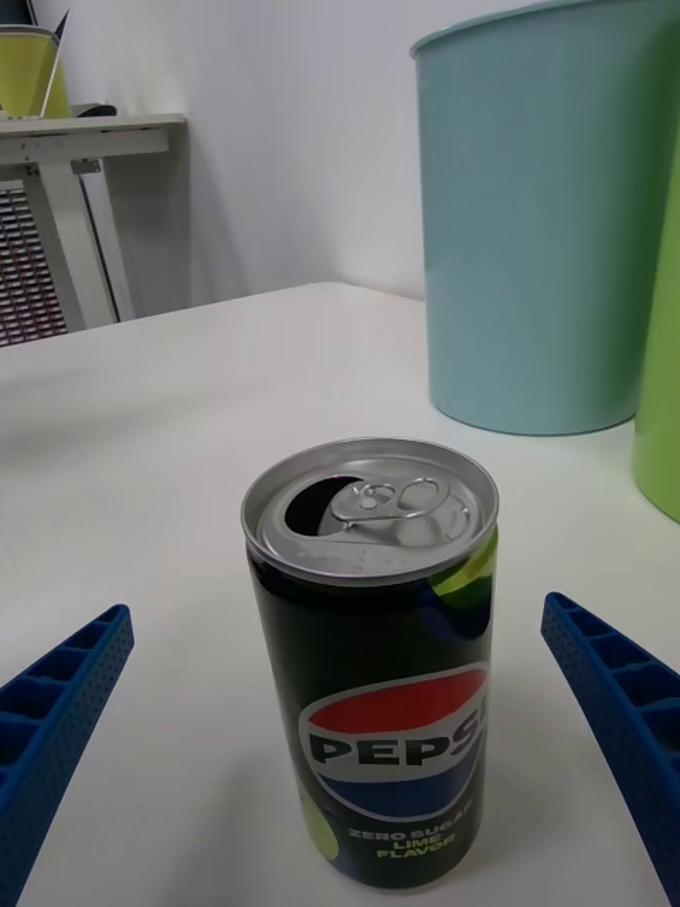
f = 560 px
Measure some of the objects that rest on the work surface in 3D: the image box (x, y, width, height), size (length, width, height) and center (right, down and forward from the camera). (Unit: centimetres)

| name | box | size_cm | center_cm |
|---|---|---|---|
| black pepsi can | [242, 438, 257, 451] | [4.8, 4.7, 10.2] | [1.0, 5.4, 13.4] |

